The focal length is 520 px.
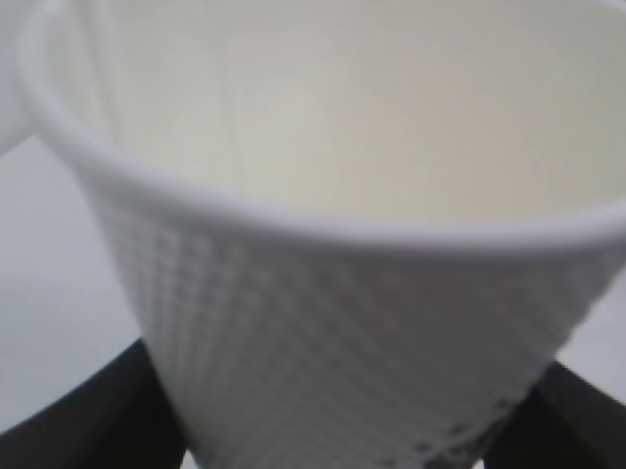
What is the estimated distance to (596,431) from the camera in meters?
0.072

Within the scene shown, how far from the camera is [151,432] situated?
0.307ft

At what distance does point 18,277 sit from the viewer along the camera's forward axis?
0.360 m

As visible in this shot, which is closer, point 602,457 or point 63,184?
point 602,457

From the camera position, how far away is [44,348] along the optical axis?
1.021 feet

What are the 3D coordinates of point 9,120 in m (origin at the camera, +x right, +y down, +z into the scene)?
(-0.284, -0.107, 0.497)

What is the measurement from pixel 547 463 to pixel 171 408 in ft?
0.215

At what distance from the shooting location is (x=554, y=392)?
0.084 meters

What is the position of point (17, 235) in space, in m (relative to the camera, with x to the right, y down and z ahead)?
(-0.219, 0.000, 0.397)

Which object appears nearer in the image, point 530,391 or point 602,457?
point 602,457

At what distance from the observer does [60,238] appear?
39.2 cm

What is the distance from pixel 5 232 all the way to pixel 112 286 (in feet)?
0.374

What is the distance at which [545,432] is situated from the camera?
3.20 inches

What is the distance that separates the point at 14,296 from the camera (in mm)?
345

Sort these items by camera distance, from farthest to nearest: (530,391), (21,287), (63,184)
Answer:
(63,184), (21,287), (530,391)

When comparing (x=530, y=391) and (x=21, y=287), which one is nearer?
(x=530, y=391)

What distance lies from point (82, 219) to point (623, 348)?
14.96 inches

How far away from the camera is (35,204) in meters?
0.428

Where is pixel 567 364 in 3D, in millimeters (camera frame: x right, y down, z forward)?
(143, 72, 297)

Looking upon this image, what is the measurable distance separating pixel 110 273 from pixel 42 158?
19.5 cm

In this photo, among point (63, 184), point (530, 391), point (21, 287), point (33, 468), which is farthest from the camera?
point (63, 184)

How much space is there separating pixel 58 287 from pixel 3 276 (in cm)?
4.1
